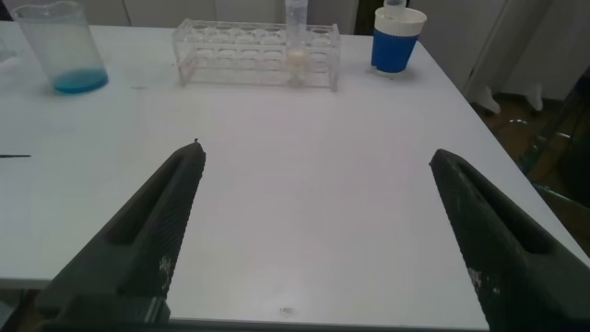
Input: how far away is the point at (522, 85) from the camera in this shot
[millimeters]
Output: ~1717 millimeters.
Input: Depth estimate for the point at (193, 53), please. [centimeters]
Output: ~45.8 centimeters.
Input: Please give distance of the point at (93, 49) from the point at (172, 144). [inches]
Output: ~8.4 inches.
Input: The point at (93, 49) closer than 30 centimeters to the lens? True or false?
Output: False.
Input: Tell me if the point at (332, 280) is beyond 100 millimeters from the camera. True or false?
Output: True.
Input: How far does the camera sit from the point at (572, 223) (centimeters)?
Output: ~113.0 centimeters.
